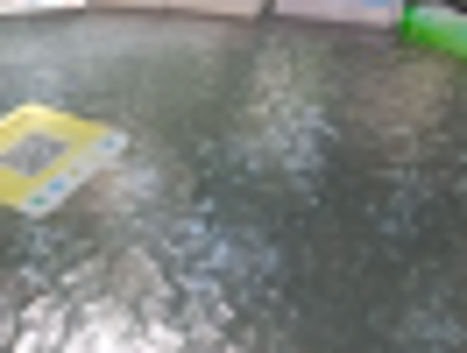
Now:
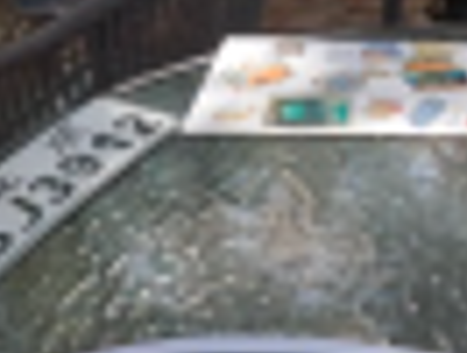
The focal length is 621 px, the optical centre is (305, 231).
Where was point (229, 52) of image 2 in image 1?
out of view
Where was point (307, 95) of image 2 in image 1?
out of view
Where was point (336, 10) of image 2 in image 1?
out of view
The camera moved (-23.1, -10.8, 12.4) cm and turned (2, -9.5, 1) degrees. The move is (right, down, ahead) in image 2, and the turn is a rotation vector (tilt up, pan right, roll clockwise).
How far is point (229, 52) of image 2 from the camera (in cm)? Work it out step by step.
In image 1: out of view, so can't triangulate
Depth ~ 49.1 cm
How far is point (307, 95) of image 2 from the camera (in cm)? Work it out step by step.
In image 1: out of view, so can't triangulate
Depth ~ 43.1 cm
